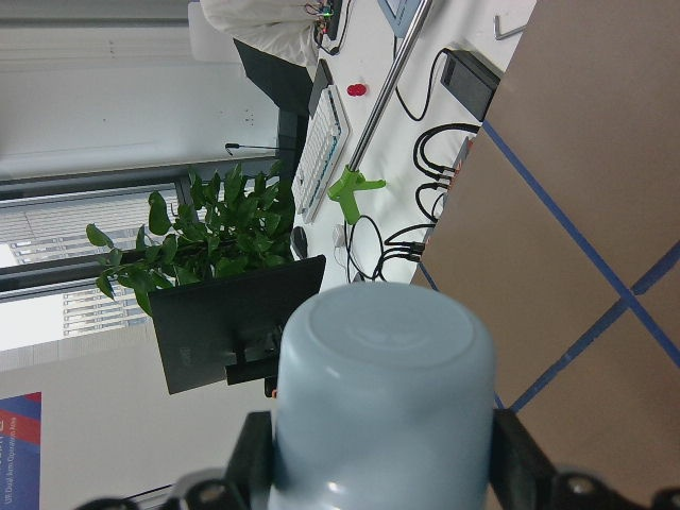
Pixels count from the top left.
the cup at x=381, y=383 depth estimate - 4.3 inches.
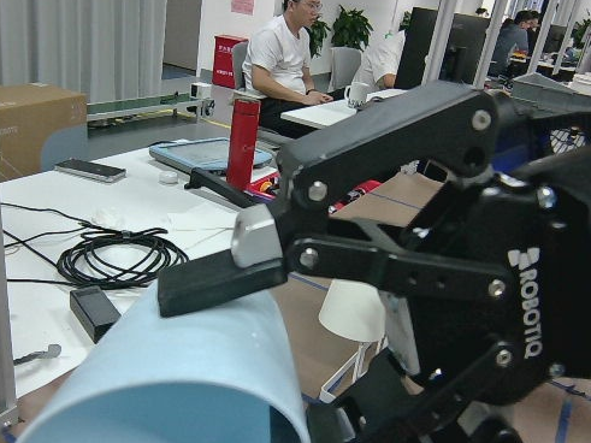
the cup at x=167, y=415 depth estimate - 7.2 inches.
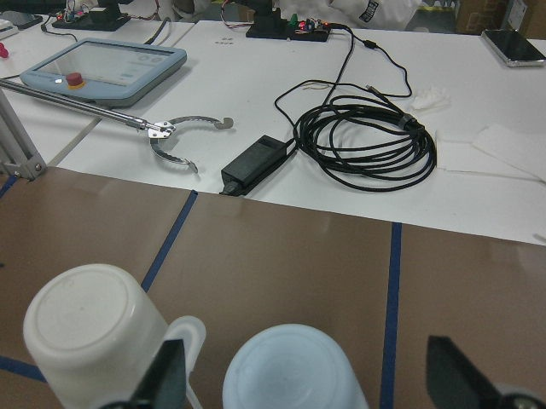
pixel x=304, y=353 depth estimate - 7.2 inches.
